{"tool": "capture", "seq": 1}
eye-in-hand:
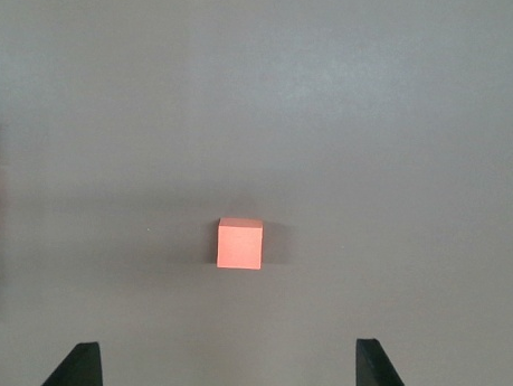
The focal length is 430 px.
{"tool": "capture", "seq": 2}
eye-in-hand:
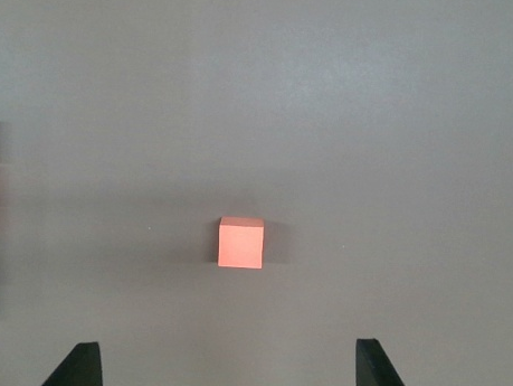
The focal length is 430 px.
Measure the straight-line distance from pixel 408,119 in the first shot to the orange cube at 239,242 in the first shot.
Approximately 12.1 in.
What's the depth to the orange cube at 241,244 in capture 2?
That's 23.9 in.
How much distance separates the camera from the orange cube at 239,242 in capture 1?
Roughly 23.9 in.
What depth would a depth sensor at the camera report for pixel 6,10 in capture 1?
The camera is 24.0 in from pixel 6,10 in capture 1.
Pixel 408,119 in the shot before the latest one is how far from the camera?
Roughly 25.1 in from the viewpoint.
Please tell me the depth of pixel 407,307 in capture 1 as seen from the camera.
Maybe 26.9 in.
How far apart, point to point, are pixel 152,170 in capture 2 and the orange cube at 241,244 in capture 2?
roughly 6.9 in
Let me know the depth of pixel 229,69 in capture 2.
It's roughly 24.6 in from the lens.
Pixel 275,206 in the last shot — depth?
Maybe 25.9 in.
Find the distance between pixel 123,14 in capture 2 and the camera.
It's roughly 24.1 in from the lens.
